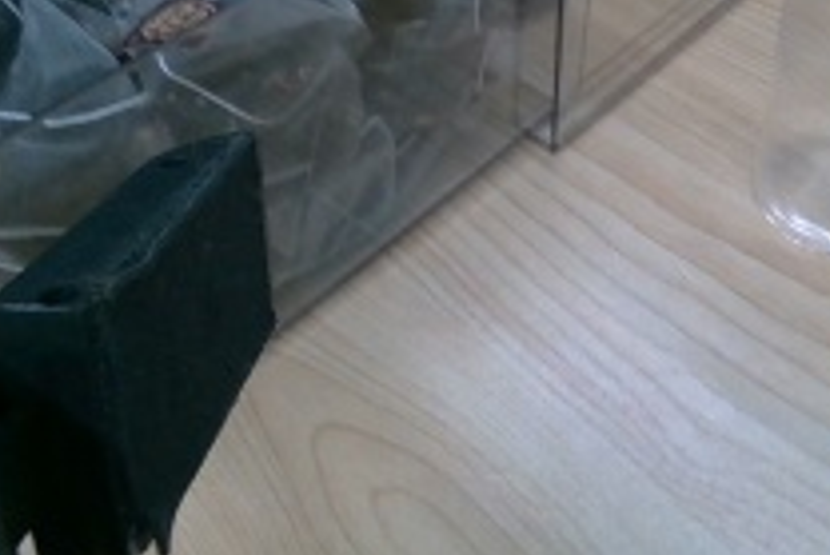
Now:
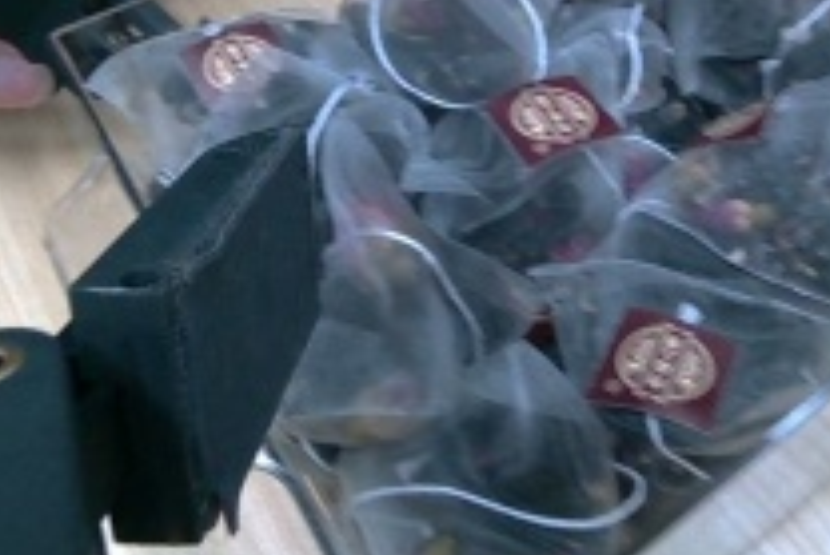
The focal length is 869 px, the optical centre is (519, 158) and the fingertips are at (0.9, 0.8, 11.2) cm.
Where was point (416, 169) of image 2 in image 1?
out of view
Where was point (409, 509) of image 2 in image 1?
out of view
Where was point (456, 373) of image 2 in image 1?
out of view
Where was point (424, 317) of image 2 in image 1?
out of view
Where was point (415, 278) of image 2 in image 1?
out of view
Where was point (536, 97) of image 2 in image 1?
out of view
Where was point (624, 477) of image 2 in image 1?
[132, 86]
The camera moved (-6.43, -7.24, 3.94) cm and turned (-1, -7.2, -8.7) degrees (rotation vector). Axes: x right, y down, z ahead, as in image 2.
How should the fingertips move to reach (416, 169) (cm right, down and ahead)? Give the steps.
Same point in image 1: out of view, so can't triangulate
Depth ≈ 15.3 cm
Right of the camera = (x - centre x) · depth / focal length = (416 - 519) · 15.3 / 869 = -1.8 cm
Down from the camera = (y - centre y) · depth / focal length = (169 - 158) · 15.3 / 869 = 0.2 cm
Offset = (right, down, depth) - fingertips = (-1.8, 0.2, 15.3) - (0.9, 0.8, 11.2) = (-2.7, -0.6, 4.1) cm
Between the fingers? no
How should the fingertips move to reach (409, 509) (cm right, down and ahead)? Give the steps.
Same point in image 1: out of view, so can't triangulate
Depth ≈ 12.7 cm
Right of the camera = (x - centre x) · depth / focal length = (409 - 519) · 12.7 / 869 = -1.6 cm
Down from the camera = (y - centre y) · depth / focal length = (509 - 158) · 12.7 / 869 = 5.1 cm
Offset = (right, down, depth) - fingertips = (-1.6, 5.1, 12.7) - (0.9, 0.8, 11.2) = (-2.5, 4.3, 1.5) cm
Between the fingers? no
